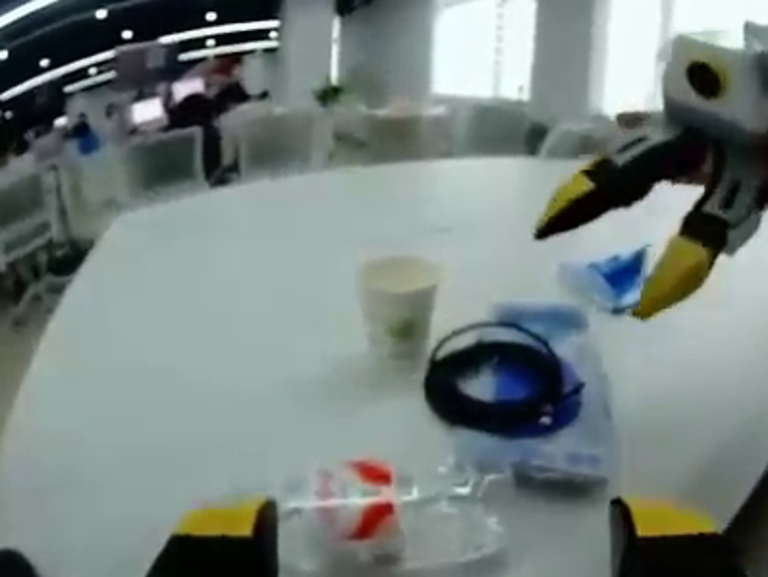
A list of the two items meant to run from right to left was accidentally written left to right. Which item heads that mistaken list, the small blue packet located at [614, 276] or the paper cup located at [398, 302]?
the paper cup
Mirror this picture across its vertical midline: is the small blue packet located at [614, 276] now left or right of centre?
left
